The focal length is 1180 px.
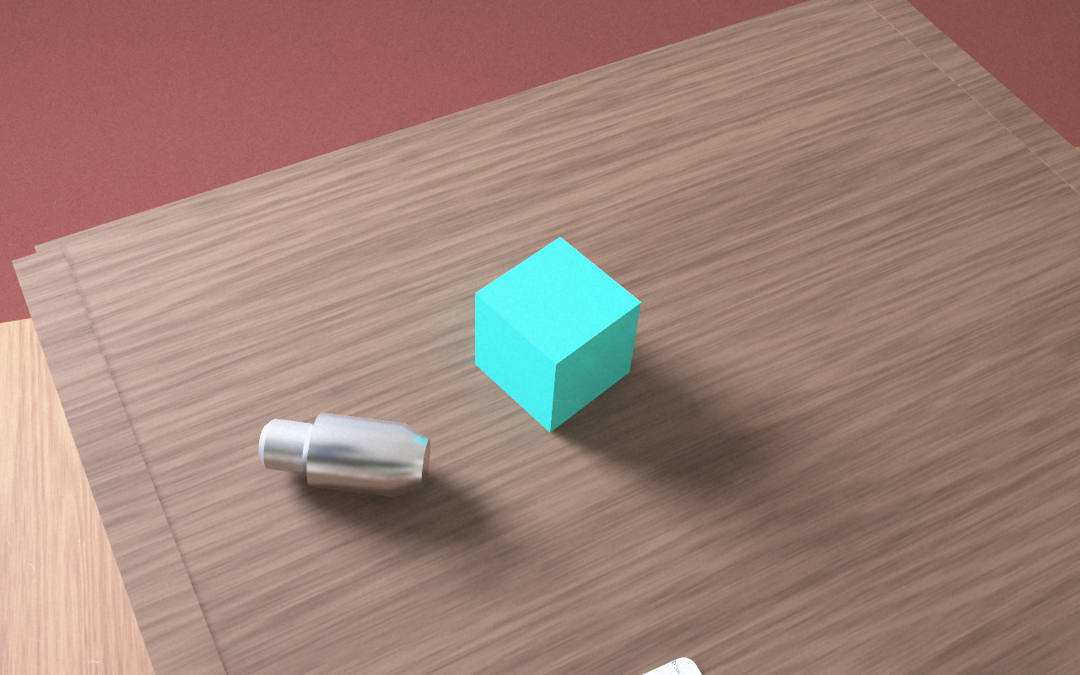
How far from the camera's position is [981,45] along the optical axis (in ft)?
6.267

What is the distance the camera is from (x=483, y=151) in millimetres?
394

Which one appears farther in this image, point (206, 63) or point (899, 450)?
point (206, 63)

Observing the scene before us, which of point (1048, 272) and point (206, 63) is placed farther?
point (206, 63)

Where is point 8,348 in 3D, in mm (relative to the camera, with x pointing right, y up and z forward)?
(-294, -6, 653)

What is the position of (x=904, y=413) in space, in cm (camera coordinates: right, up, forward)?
(10.3, -2.1, 33.5)

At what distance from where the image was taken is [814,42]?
1.434 ft

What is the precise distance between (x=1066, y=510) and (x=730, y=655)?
0.104 metres

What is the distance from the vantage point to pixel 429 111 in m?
1.758

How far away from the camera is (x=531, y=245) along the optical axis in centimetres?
36.8

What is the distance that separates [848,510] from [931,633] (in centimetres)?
3.8

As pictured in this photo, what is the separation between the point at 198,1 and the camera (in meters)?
1.898

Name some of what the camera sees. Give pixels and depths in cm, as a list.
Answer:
- plug [348,453]: 29.8 cm

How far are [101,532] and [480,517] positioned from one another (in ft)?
1.138

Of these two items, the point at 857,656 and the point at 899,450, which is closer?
the point at 857,656

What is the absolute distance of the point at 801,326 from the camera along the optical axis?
1.157 feet

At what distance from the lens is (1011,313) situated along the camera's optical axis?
14.14 inches
